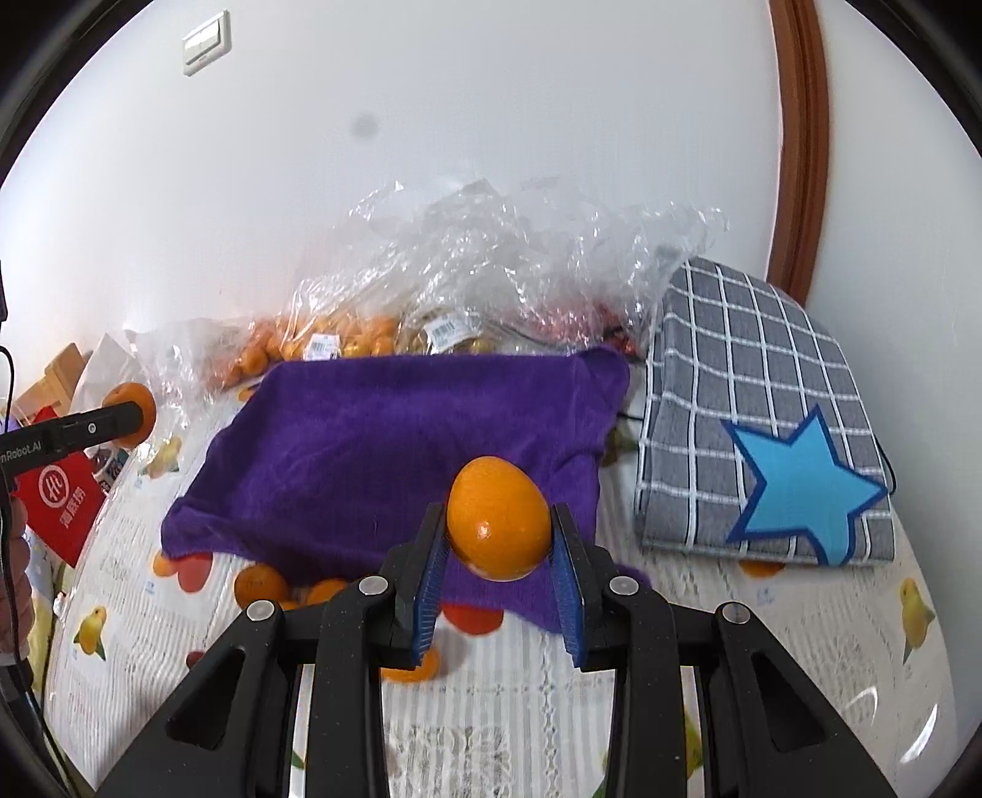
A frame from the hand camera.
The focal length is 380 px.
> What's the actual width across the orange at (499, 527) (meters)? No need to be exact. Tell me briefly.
From the image, the width of the orange at (499, 527) is estimated at 0.03 meters.
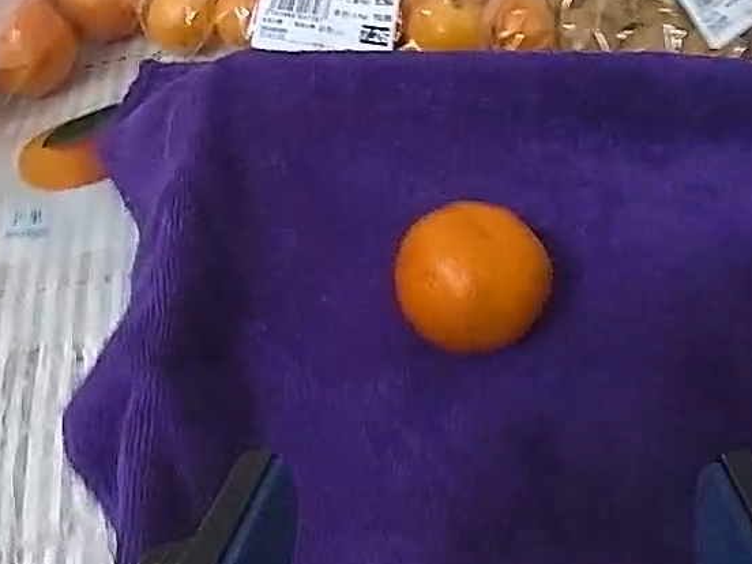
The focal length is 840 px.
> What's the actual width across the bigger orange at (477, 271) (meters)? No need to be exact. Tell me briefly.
From the image, the width of the bigger orange at (477, 271) is estimated at 0.04 meters.
